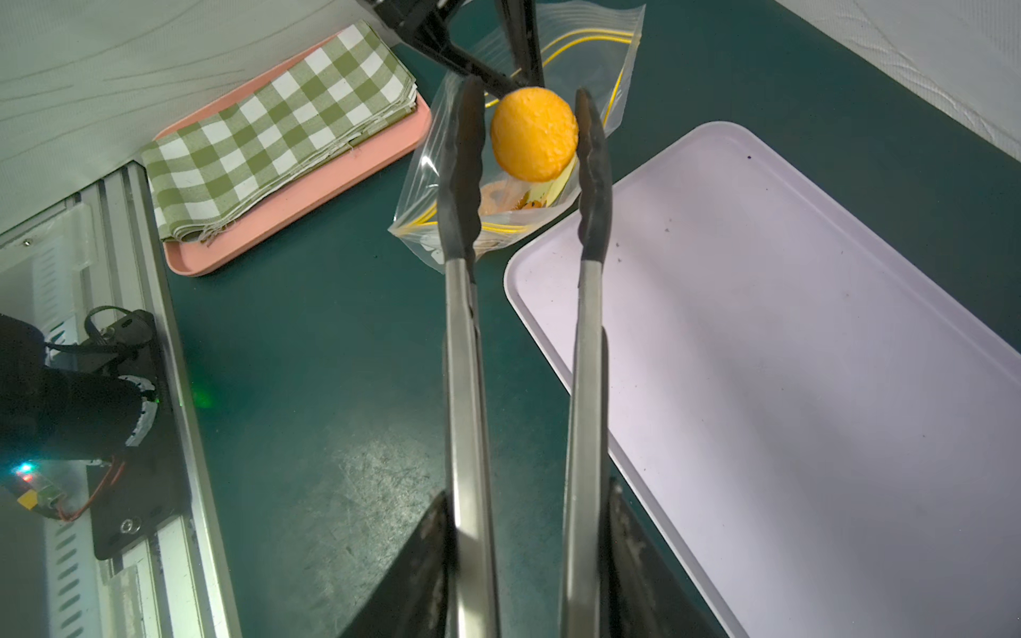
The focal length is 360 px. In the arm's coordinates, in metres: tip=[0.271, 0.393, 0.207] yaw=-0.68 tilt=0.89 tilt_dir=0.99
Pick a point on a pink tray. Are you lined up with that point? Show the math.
Pink tray: pixel (309, 192)
Where the gripper would land, going straight down: (554, 495)
Error right in the image ≈ -0.260 m
Error up in the image ≈ 0.276 m
Image right, in the arm's axes = (cos(yaw), sin(yaw)) = (cos(-0.68), sin(-0.68)) = (0.778, -0.629)
Image up, in the arm's axes = (-sin(yaw), cos(yaw)) = (0.629, 0.778)
Move = error right × image right + error up × image up = -0.260 × (0.778, -0.629) + 0.276 × (0.629, 0.778) = (-0.029, 0.378) m
Target = tip + move = (0.271, 0.393) + (-0.029, 0.378) = (0.242, 0.771) m
Length of the move = √((-0.029)² + 0.378²) = 0.379 m
Lined up (within 0.02 m)? 0.379 ≥ 0.02, so no
